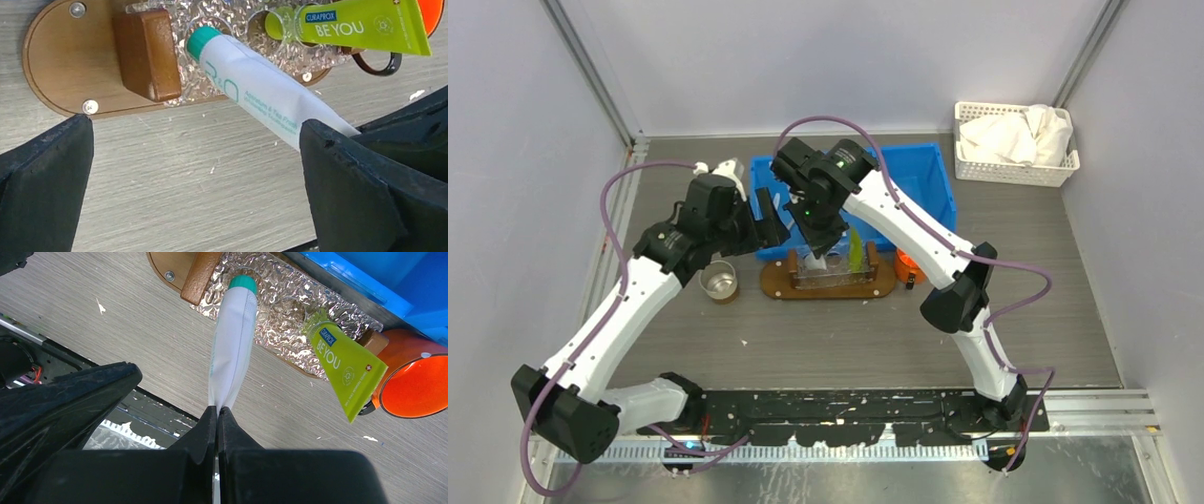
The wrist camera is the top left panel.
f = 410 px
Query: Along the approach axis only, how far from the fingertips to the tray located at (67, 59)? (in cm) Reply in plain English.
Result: Along the tool axis, the tray located at (67, 59) sits beyond the tool tip by 12.7 cm.
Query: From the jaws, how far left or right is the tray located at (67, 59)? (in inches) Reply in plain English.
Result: Measured left/right from the fingertips, the tray located at (67, 59) sits 4.0 in left.
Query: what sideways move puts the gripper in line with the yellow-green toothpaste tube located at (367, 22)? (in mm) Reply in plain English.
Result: The left/right displacement of the yellow-green toothpaste tube located at (367, 22) relative to the tool tip is 112 mm right.
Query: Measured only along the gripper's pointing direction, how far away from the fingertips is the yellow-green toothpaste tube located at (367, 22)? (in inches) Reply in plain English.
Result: The axial distance from the jaws to the yellow-green toothpaste tube located at (367, 22) is 4.5 in.
